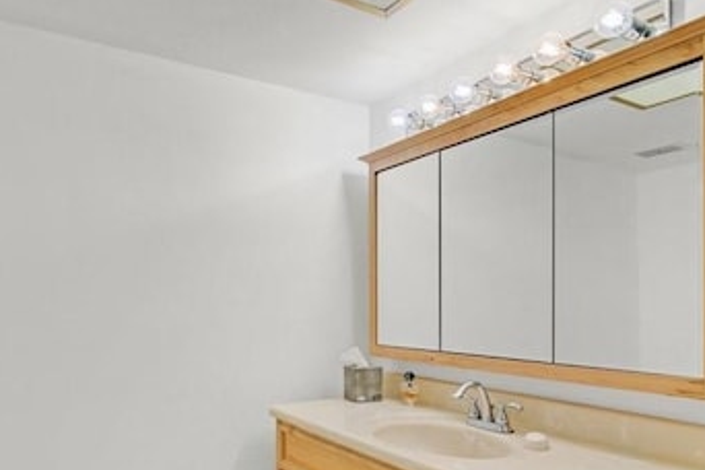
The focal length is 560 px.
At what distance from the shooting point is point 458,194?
208 centimetres

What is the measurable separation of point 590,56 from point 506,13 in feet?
1.16

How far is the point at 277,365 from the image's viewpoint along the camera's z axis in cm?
220

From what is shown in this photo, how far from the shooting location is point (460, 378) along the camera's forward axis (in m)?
2.06

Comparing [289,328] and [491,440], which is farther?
[289,328]

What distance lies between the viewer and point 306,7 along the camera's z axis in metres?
1.80

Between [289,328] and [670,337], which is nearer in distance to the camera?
[670,337]

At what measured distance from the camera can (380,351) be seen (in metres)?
2.26

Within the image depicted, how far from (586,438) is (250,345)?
1.20 metres

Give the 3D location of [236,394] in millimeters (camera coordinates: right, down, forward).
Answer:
(-458, 626, 2078)

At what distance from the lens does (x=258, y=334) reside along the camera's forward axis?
2.17m

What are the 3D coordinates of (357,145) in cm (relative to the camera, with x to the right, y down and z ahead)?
(1, -38, 258)

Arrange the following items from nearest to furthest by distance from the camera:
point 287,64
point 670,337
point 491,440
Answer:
point 670,337 < point 491,440 < point 287,64

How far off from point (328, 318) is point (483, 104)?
3.37ft

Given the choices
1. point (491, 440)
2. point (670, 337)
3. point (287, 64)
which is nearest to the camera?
point (670, 337)

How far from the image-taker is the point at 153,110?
79.5 inches

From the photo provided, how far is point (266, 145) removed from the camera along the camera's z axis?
228 cm

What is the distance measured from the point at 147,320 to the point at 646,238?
1544 millimetres

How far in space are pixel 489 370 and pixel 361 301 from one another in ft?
2.58

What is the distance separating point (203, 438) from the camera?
1977 millimetres

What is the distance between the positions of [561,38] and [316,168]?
40.8 inches

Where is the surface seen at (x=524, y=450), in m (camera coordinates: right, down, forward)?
(0.46, 0.59, 1.52)

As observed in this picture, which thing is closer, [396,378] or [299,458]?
[299,458]
